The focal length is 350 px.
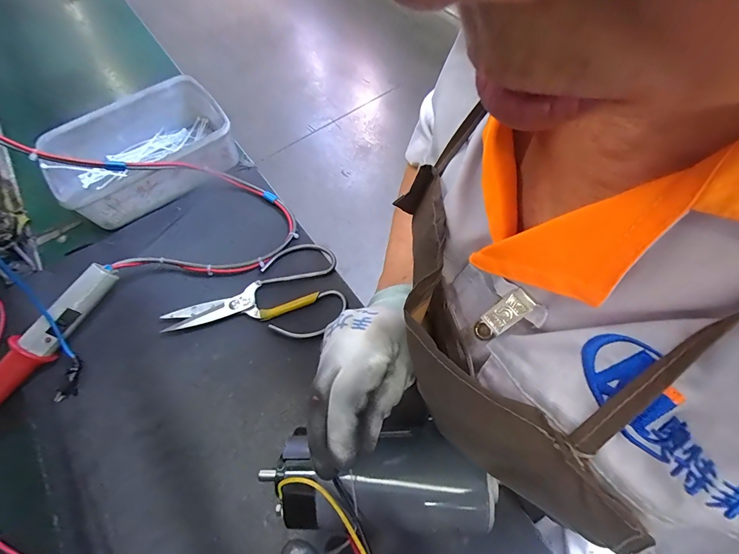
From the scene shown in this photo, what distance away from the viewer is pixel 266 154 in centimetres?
162.9

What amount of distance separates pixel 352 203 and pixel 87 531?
4.069 feet

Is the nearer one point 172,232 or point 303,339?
point 303,339

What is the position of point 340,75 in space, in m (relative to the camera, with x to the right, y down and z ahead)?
(-0.151, -1.052, 1.815)

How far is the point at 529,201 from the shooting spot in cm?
18.4

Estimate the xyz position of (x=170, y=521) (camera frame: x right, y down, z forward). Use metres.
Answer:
(-0.178, 0.219, 0.311)

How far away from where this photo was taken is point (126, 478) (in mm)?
328

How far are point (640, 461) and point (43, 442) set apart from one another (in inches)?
19.01

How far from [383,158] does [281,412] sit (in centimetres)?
134.4

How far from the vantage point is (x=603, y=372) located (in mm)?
132

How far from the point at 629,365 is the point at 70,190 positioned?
2.156ft

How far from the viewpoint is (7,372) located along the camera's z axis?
0.357 m

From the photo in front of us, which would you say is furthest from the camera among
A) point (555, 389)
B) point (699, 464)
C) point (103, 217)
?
point (103, 217)

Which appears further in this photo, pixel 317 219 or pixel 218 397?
pixel 317 219

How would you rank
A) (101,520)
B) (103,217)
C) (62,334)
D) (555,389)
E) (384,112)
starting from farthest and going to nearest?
1. (384,112)
2. (103,217)
3. (62,334)
4. (101,520)
5. (555,389)

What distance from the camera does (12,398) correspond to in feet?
1.207

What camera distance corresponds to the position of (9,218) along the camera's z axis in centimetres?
45.4

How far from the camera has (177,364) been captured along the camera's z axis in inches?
14.77

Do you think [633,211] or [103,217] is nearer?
[633,211]

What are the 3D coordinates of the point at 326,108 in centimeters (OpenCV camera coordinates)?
(-21.0, -82.6, 170.6)

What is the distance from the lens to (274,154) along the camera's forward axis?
163.8cm

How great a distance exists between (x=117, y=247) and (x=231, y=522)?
0.362 metres

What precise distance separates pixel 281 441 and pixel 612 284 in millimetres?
317
